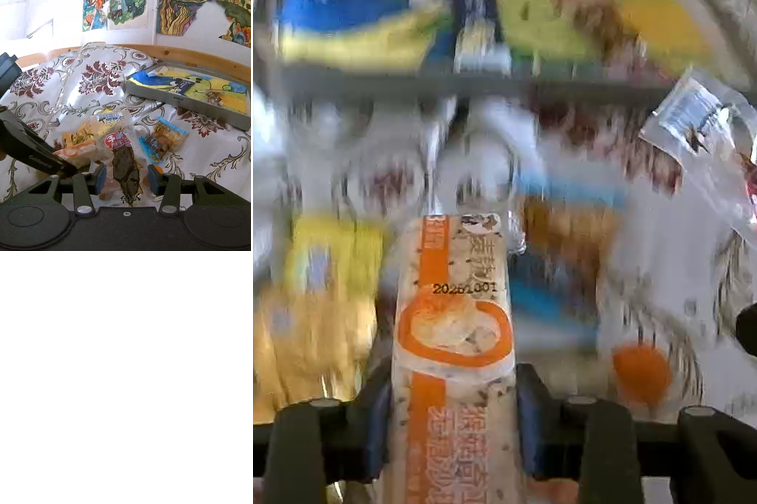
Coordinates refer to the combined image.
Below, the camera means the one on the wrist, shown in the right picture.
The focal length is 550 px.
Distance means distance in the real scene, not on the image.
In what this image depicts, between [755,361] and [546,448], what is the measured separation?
253mm

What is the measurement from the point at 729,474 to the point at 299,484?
0.208 ft

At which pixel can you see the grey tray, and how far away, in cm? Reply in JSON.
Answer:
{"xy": [499, 79], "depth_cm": 33.9}

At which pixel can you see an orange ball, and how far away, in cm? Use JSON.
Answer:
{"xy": [642, 372], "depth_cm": 27.5}

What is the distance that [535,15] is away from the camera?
423 millimetres

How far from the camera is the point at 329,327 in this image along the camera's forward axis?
0.26 meters

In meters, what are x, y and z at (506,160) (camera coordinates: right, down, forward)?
(0.001, -0.056, 0.331)

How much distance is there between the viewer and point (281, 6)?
12.90 inches

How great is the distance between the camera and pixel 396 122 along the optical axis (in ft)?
1.15

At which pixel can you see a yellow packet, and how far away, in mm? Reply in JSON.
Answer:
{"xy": [331, 267], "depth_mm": 275}

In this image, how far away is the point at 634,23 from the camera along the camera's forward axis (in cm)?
43.9

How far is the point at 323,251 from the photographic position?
27.7 cm

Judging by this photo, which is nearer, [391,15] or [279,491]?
[279,491]

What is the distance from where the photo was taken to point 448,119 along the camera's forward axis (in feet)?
1.15

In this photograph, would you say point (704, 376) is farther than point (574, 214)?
No

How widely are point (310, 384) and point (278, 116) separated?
7.61 inches

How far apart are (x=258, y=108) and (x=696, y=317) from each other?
1.046 ft

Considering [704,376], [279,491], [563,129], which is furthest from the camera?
[563,129]

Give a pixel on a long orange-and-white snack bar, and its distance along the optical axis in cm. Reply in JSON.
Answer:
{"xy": [454, 338], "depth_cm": 14.4}

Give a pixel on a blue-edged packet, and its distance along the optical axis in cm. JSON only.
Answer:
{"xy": [564, 243], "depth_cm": 32.4}

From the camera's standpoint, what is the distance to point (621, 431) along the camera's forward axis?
0.09 meters

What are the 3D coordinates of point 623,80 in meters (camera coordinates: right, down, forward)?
(0.082, -0.115, 0.348)
